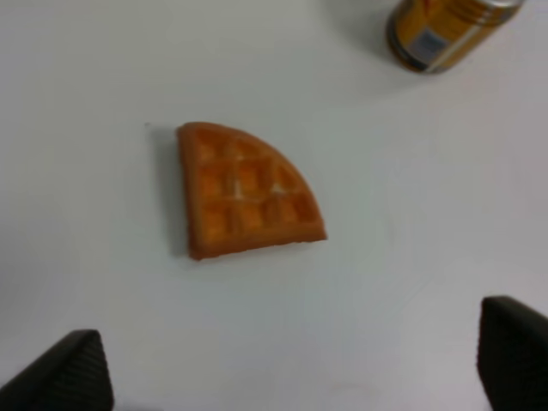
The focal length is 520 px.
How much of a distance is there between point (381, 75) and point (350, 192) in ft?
0.287

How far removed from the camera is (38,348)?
25.6 cm

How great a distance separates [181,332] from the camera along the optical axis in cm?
27.4

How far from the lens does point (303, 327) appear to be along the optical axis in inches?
11.26

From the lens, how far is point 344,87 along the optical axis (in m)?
0.340

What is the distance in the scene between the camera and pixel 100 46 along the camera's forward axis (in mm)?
308

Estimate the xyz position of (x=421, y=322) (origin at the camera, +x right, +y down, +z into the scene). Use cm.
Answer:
(8.6, 6.8, 30.9)

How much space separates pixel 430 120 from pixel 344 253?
0.370 ft

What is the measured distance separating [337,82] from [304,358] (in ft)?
0.570

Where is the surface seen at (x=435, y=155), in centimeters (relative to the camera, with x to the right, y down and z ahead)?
(10.5, -3.3, 34.2)

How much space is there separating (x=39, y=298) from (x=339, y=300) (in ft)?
0.519

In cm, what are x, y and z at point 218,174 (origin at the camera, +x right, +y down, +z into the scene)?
(-3.0, -1.7, 28.1)

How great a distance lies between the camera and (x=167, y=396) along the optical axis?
265 mm

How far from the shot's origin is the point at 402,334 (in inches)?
11.97

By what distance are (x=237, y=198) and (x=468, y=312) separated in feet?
0.517

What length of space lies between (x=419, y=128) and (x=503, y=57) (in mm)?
93

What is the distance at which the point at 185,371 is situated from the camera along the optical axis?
270mm

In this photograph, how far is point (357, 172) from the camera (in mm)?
326
